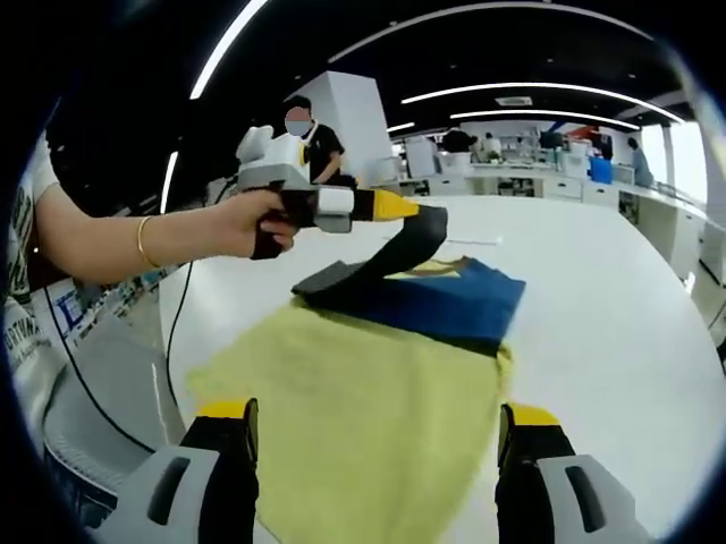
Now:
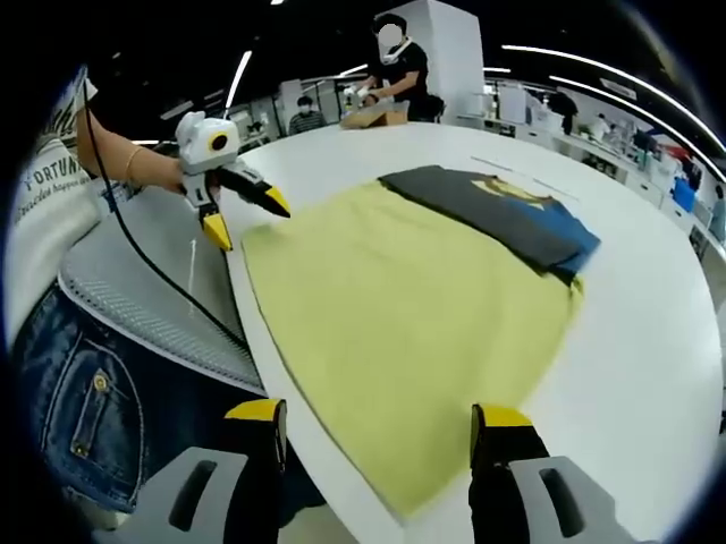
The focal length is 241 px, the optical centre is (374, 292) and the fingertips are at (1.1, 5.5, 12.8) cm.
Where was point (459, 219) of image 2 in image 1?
[374, 320]
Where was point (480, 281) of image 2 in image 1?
[399, 389]
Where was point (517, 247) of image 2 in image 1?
[436, 332]
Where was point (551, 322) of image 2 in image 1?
[481, 405]
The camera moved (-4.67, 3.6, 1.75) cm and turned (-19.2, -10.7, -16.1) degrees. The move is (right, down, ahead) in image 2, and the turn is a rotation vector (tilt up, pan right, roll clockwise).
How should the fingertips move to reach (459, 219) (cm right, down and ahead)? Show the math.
In image 1: (374, 320)
Lens distortion: too large to triangulate
Depth ≈ 27.2 cm
Right of the camera ≈ 10.4 cm
Down from the camera ≈ -9.0 cm
Offset = (right, down, depth) - fingertips = (10.4, -9.0, 27.2) - (1.1, 5.5, 12.8) = (9.3, -14.5, 14.4) cm
Would the fingertips close on that exact spot? no
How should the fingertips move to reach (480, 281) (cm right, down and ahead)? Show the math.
In image 1: (399, 389)
Lens distortion: too large to triangulate
Depth ≈ 19.7 cm
Right of the camera ≈ 9.3 cm
Down from the camera ≈ -1.0 cm
Offset = (right, down, depth) - fingertips = (9.3, -1.0, 19.7) - (1.1, 5.5, 12.8) = (8.2, -6.5, 6.9) cm
Would the fingertips close on that exact spot? no
